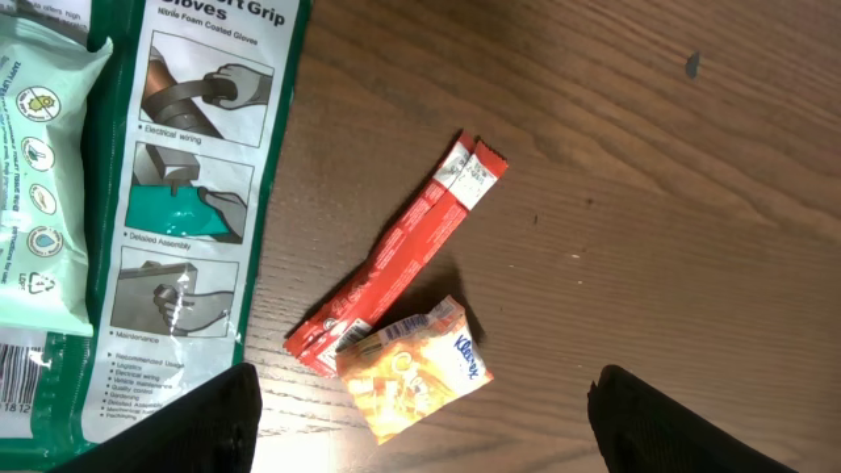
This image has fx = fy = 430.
[request] What left-right and up-down translation of the end effector aligns it with the pale green pack near (50, 70), leaving depth alone?
[reply] 13.7 centimeters left, 5.9 centimeters up.
[request] Left or right: which way must the jaws travel to line up with the barcode near (19, 367)?
[reply] Left.
[request] In this picture, how far from the camera is the barcode near (19, 367)?
[reply] ~19.0 centimeters.
[request] Can you tell how far the pale green pack near (50, 70) is from the camera?
[reply] ~15.5 centimeters.
